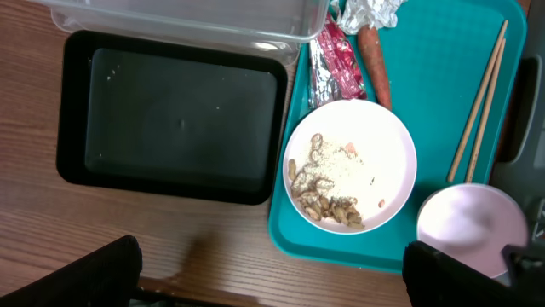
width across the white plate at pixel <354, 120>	7.3 inches
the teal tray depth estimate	15.3 inches
